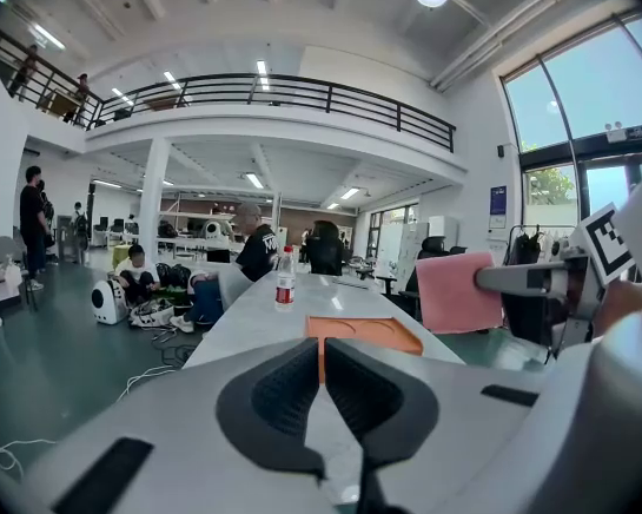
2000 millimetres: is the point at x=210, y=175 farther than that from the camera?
yes

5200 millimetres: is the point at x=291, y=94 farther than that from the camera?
no

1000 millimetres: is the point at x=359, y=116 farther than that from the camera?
yes

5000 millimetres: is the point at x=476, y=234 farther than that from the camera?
no

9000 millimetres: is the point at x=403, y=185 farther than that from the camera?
no

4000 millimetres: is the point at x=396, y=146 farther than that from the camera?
no

